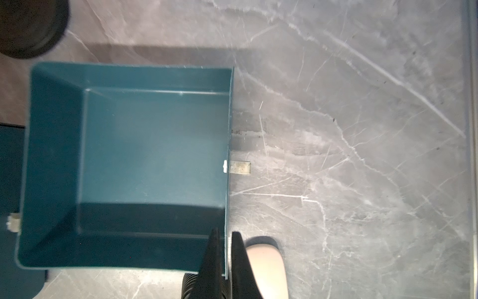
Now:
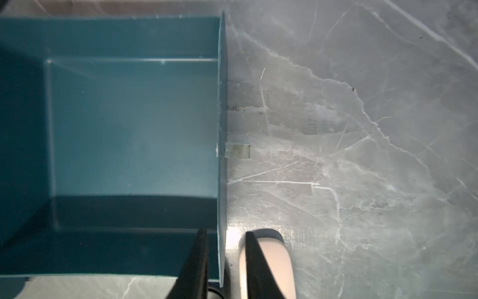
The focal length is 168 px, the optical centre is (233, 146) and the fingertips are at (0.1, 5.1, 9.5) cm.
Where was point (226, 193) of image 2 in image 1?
[229, 204]
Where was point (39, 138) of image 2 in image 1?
[74, 153]
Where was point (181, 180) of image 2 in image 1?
[191, 191]
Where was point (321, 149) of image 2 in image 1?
[309, 167]
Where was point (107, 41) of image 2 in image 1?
[139, 78]
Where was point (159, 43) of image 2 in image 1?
[181, 81]
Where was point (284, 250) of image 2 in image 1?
[278, 256]
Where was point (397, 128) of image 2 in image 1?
[371, 152]
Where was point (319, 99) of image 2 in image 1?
[306, 127]
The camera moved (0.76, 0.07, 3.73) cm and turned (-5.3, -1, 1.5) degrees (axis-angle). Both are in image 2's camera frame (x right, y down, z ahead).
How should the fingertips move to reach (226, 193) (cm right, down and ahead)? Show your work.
In image 1: (229, 204)
Lens distortion: small
With the camera's turn undone = (229, 204) rotated by (5.3, 1, -1.5) degrees = (233, 187)
Disparity in x = 233 - 226 = 7 px, too small to triangulate
Depth by eye ~ 18.2 cm
Right of the camera ~ -0.8 cm
Down from the camera ~ 4.8 cm
From the fingertips = (right, down, depth) - fingertips = (-0.8, 4.8, 18.2) - (0.1, 5.1, 9.5) = (-0.9, -0.3, 8.7) cm
If I closed now, would that point be between the fingertips? no
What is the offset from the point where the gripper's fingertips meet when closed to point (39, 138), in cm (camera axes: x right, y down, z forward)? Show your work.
In image 1: (74, 153)
Lens distortion: small
With the camera's turn undone = (74, 153) rotated by (5.3, 1, -1.5) degrees = (80, 142)
Disparity in x = 80 - 39 = 41 px
Pixels from centre = 80 - 233 = -153 px
Depth = (focal length * move right - pixels from centre * move ahead) / disparity = (168 * 0.76 - (-153) * 3.73) / 41 = (127.68 - (-570.69)) / 41 = 698.37 / 41 = 17.0 cm
Right of the camera = (x - centre x) * depth / focal length = (39 - 233) * 17.0 / 168 = -19.6 cm
Down from the camera = (y - centre y) * depth / focal length = (138 - 146) * 17.0 / 168 = -0.8 cm
From the fingertips = (right, down, depth) - fingertips = (-19.6, -0.8, 17.0) - (0.1, 5.1, 9.5) = (-19.7, -5.9, 7.5) cm
If I closed now, would that point be between the fingertips? no
